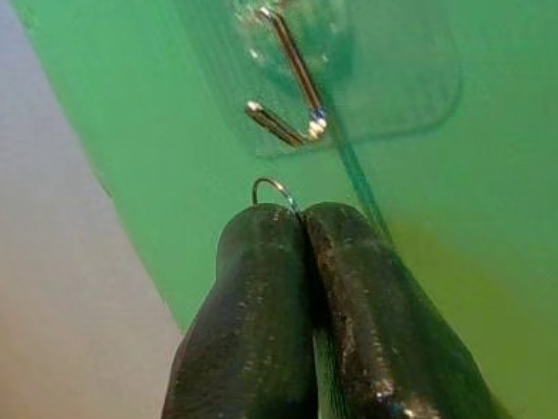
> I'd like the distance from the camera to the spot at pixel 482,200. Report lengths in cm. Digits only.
9.7
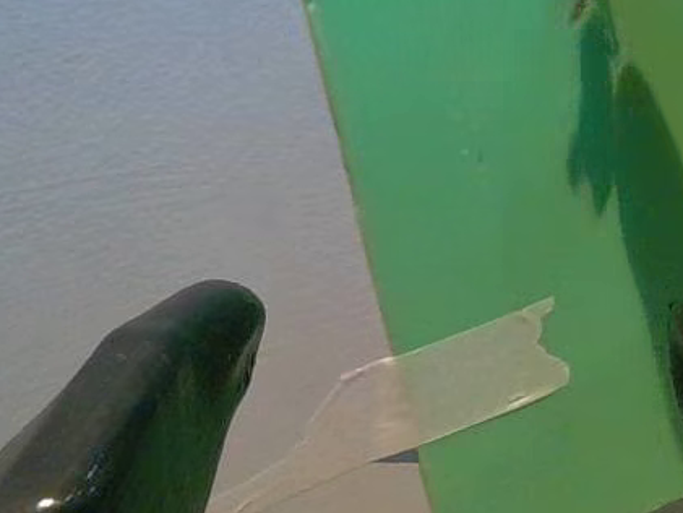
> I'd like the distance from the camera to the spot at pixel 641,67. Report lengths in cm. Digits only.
24.2
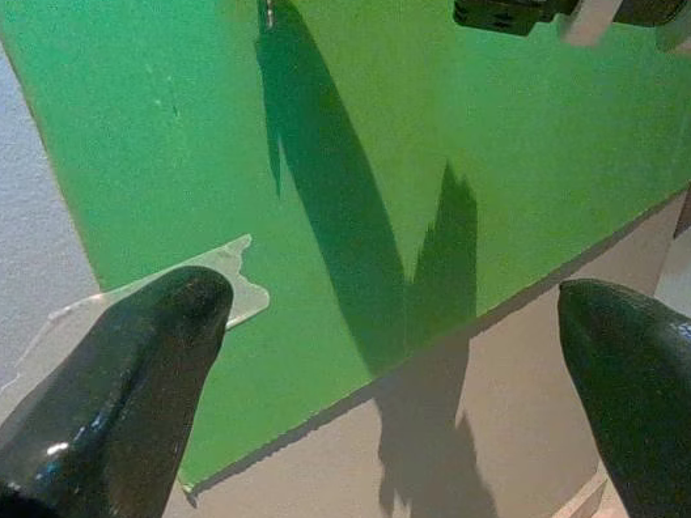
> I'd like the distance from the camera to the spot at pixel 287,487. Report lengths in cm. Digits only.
37.0
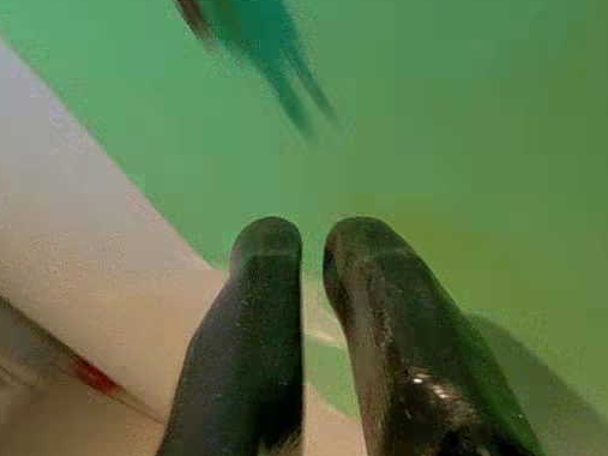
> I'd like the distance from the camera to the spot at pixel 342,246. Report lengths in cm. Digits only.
8.9
